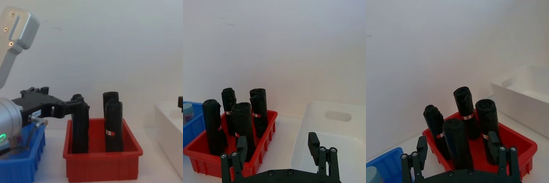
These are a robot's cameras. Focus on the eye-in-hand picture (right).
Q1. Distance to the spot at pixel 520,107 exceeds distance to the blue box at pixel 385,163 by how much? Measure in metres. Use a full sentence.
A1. The front-to-back separation from the blue box at pixel 385,163 back to the spot at pixel 520,107 is 0.065 meters.

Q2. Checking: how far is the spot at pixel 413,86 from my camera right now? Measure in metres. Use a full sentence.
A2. The spot at pixel 413,86 is at a depth of 0.479 meters.

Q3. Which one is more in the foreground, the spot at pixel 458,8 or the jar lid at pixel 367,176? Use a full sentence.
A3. Between the jar lid at pixel 367,176 and the spot at pixel 458,8, the nearer to the camera turns out to be the jar lid at pixel 367,176.

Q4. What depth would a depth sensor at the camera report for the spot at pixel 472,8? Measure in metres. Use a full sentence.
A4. The spot at pixel 472,8 has a depth from the camera of 0.510 meters.

